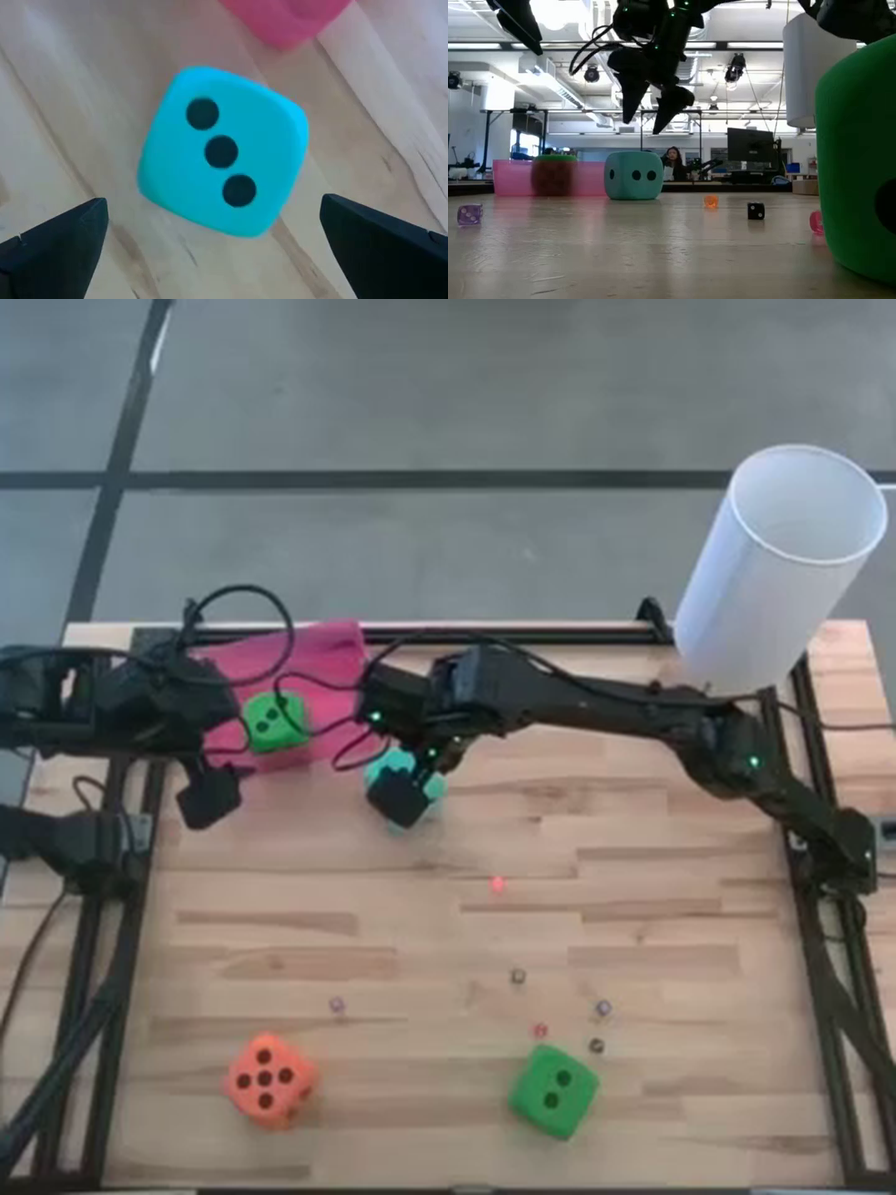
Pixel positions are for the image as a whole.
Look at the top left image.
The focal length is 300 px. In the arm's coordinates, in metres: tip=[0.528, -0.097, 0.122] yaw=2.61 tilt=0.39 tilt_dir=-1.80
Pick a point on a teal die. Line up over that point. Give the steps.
Teal die: pixel (221, 164)
Spot straight below the gripper: (223, 199)
Gap right in the image ≈ -0.001 m
Gap up in the image ≈ 0.018 m
Image right, in the arm's axes = (cos(yaw), sin(yaw)) = (cos(2.61), sin(2.61)) = (-0.862, 0.507)
Image up, in the arm's axes = (-sin(yaw), cos(yaw)) = (-0.507, -0.862)
Move = gap right · image right + gap up · image up = -0.001 · (-0.862, 0.507) + 0.018 · (-0.507, -0.862) = (-0.008, -0.016) m
Target = tip + move = (0.528, -0.097) + (-0.008, -0.016) = (0.520, -0.113) m
Length of the move = √((-0.008)² + (-0.016)²) = 0.018 m
Lined up before the move (within 0.02 m)? 0.018 < 0.02, so yes
